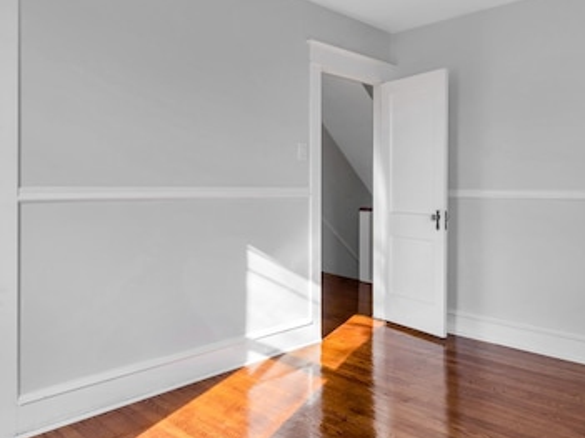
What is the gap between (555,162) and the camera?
10.6ft

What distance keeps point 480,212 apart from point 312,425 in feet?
6.74

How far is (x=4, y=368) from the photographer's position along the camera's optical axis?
2.64 metres

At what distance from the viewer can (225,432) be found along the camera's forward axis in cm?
261

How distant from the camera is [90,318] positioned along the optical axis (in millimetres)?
2876

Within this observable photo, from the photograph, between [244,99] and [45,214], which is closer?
[45,214]

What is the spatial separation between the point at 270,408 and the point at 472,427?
1.04m

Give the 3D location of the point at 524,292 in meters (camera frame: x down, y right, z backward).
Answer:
(0.54, 1.68, -3.48)

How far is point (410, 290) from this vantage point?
13.5 ft

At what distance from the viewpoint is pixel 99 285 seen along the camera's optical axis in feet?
9.48

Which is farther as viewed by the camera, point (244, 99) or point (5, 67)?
point (244, 99)

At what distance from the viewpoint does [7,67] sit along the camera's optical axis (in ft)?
8.37

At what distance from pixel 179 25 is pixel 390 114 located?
1912 millimetres

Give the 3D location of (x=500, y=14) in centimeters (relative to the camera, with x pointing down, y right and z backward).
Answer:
(-155, 156, -349)

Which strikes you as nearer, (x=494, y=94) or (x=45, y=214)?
(x=45, y=214)

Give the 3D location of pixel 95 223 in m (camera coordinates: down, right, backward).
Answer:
(0.01, -0.98, -2.87)

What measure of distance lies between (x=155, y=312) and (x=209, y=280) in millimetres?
353

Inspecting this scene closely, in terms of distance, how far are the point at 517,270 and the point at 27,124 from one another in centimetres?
312

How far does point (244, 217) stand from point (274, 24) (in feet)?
4.42

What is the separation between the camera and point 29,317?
2699mm

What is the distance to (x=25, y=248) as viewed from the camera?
8.75 feet
